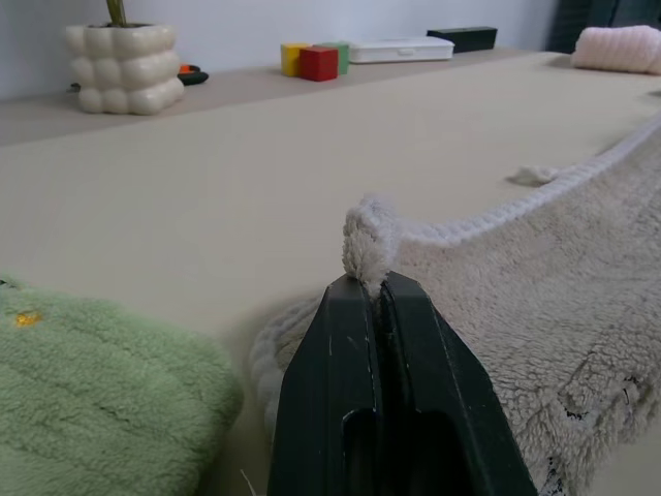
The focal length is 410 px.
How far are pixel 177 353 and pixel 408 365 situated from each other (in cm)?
6.7

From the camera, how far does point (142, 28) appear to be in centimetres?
38.6

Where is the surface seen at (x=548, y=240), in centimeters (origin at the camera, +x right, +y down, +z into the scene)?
(8.6, -0.4, 15.9)

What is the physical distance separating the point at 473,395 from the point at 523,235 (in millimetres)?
115

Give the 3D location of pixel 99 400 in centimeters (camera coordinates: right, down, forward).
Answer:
(-5.1, 3.4, 8.8)

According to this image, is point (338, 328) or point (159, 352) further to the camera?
point (159, 352)

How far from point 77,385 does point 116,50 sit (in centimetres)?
39.4

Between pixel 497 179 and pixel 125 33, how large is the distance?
357 millimetres

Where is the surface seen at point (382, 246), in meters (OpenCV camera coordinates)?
(0.012, -0.001, 0.091)

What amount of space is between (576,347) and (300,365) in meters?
0.08

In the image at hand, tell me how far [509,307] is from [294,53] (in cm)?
54.0

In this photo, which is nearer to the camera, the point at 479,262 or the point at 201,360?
the point at 201,360

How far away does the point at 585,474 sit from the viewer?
0.08m

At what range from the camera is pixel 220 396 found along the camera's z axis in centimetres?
10.1

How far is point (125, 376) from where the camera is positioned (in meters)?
0.09

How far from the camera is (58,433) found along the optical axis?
8.2 centimetres

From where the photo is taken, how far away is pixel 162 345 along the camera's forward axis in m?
0.10

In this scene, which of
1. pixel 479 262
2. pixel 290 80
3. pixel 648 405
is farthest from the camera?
pixel 290 80

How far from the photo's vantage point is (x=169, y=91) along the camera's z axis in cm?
43.7

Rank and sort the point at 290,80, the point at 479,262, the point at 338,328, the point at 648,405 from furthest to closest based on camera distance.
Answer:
the point at 290,80, the point at 479,262, the point at 648,405, the point at 338,328

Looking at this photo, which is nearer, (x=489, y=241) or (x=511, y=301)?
(x=511, y=301)

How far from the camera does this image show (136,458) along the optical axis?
3.29 inches

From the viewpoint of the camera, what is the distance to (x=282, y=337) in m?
0.13
